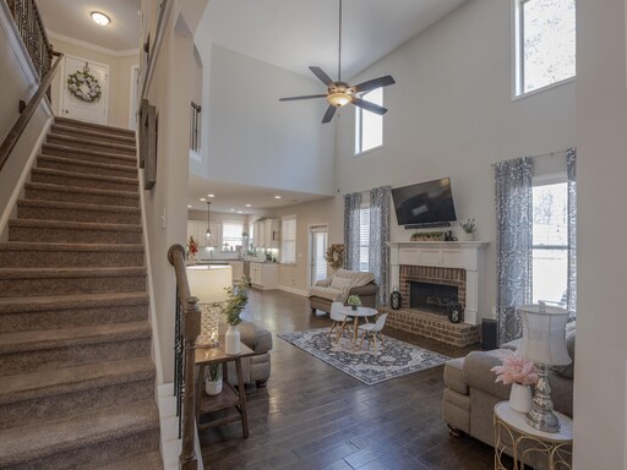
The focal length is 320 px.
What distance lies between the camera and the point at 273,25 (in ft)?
20.5

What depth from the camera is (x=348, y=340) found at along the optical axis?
4839 millimetres

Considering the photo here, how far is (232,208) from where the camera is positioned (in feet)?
38.0

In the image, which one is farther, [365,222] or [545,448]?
[365,222]

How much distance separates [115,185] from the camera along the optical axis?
3567 mm

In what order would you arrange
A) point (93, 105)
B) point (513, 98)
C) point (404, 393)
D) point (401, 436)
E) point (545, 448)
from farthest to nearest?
point (93, 105) > point (513, 98) > point (404, 393) > point (401, 436) > point (545, 448)

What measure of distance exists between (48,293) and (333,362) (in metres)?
2.97

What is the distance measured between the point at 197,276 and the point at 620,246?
7.46 ft

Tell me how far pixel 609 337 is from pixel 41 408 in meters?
2.65

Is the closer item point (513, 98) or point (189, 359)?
point (189, 359)

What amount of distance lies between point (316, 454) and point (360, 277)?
15.5ft

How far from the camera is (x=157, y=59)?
2784mm

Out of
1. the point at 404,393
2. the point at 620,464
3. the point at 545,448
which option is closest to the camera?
the point at 620,464

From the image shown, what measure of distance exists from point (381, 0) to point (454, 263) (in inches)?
182

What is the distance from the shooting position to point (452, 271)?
216 inches

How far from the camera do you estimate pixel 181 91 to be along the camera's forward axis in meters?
2.08

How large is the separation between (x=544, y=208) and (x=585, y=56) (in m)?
3.91

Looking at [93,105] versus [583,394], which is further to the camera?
[93,105]

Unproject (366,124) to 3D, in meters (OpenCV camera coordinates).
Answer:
(1.30, -2.69, 7.79)

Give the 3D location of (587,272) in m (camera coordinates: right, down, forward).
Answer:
(1.04, 0.14, 1.21)

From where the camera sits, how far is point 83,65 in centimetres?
638

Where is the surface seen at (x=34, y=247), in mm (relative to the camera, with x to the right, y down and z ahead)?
(-2166, 104, 2461)

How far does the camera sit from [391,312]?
6010 millimetres
